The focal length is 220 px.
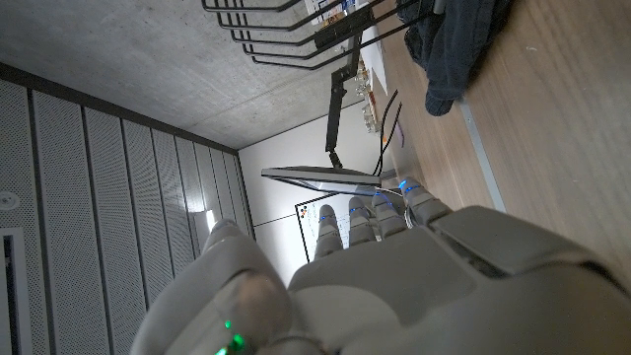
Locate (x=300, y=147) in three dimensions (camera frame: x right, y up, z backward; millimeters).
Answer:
(-186, 429, -2482)

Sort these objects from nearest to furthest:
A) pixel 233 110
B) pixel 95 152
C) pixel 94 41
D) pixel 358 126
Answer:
pixel 94 41, pixel 95 152, pixel 233 110, pixel 358 126

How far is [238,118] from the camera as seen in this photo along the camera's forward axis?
2022mm

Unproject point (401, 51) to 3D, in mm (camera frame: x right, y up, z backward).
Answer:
(179, 264, -460)

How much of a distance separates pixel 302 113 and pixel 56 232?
1851 mm

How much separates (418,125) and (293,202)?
81.02 inches

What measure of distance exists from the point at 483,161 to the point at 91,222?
1.73 m

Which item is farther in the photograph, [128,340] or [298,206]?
[298,206]

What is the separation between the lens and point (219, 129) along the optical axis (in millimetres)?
2115

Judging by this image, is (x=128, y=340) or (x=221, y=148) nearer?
(x=128, y=340)

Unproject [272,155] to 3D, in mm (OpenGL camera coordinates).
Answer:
(-516, 358, -2567)

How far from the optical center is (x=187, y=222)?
5.818 ft

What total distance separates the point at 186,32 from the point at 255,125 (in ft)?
3.65

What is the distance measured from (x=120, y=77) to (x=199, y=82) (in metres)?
0.41

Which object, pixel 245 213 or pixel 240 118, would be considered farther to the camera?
pixel 245 213

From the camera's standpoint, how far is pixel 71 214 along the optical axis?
1138mm

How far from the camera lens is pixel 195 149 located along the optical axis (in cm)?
205.4

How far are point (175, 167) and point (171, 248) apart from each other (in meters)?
0.61

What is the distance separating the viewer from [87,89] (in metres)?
1.30

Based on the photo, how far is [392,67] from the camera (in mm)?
575

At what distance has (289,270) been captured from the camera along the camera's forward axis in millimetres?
2424

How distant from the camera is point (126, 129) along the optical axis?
1507 mm

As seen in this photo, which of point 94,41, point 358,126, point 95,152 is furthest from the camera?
point 358,126
